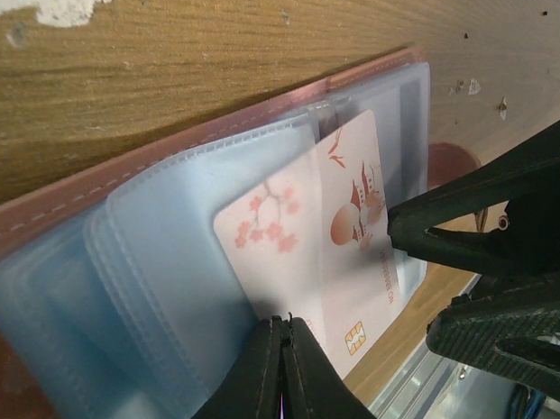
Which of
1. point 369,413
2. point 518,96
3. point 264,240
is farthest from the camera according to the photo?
point 518,96

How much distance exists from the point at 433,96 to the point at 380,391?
14.6 centimetres

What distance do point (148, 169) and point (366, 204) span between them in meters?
0.068

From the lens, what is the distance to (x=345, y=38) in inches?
4.07

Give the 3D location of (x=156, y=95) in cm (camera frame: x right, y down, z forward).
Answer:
(-2.3, -2.2, 6.7)

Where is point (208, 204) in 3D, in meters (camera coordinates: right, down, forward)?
(-0.015, -0.001, 0.073)

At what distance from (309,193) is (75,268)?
5.5cm

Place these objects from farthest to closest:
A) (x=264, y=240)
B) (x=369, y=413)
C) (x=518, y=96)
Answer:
(x=518, y=96) > (x=264, y=240) > (x=369, y=413)

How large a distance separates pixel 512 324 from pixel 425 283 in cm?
11.5

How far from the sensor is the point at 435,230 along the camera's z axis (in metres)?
0.128

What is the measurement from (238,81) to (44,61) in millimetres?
38

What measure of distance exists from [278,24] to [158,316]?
0.071 m

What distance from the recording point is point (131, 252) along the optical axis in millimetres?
63

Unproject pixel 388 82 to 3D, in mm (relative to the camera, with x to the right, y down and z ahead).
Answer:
(35, -41, 114)

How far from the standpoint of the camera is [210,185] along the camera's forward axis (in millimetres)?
73

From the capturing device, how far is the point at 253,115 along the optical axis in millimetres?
84

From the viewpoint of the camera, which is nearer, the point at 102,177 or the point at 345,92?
the point at 102,177

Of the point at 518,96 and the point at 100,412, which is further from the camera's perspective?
the point at 518,96

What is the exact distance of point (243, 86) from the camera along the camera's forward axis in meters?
0.081

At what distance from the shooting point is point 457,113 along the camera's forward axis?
17.8 cm

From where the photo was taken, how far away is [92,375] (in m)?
0.062

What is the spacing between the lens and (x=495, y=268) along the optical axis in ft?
0.455

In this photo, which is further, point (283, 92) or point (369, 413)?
point (283, 92)
